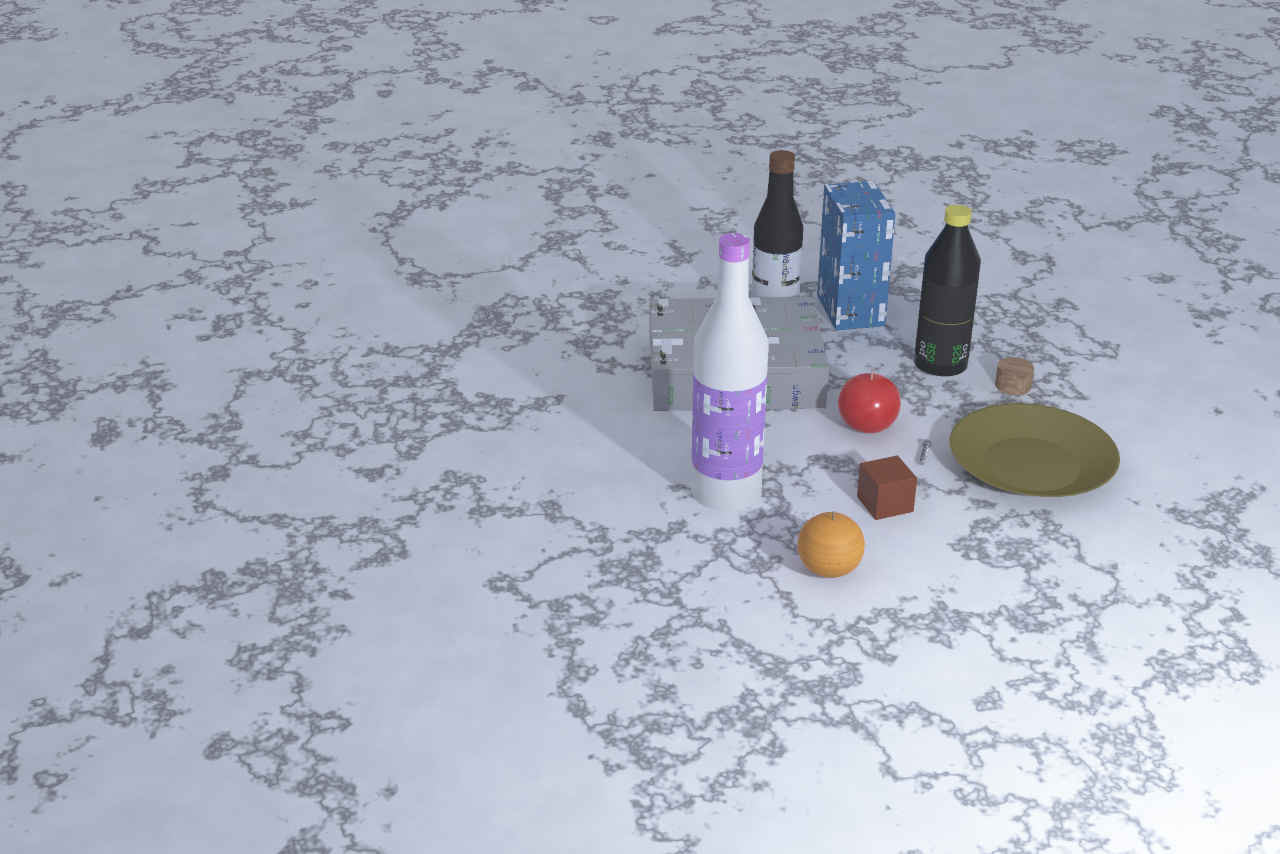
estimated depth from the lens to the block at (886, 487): 1.7 m.
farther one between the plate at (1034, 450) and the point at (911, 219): The point at (911, 219).
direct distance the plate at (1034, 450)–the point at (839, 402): 0.2 m.
